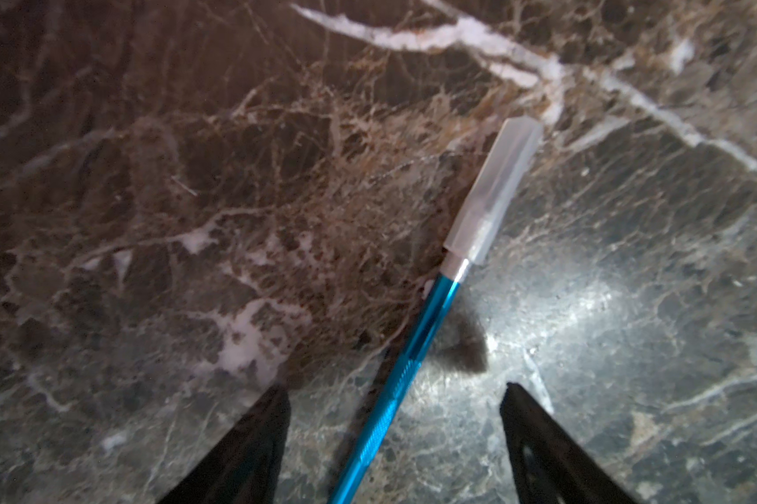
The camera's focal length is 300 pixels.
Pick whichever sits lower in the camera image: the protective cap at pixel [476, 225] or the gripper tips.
the gripper tips
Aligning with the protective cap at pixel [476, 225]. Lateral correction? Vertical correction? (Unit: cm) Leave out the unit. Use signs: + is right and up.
[+2.4, +5.1]
